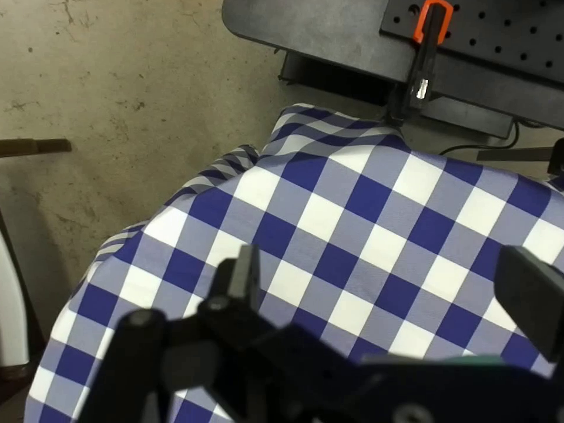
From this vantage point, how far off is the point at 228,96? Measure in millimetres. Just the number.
1129
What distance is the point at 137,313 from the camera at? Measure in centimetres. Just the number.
10.7
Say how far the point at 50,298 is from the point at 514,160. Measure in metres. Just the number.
1.285
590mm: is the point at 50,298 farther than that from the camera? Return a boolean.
True
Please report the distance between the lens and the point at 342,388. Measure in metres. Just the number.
0.079
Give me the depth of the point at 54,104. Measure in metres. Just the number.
1.180
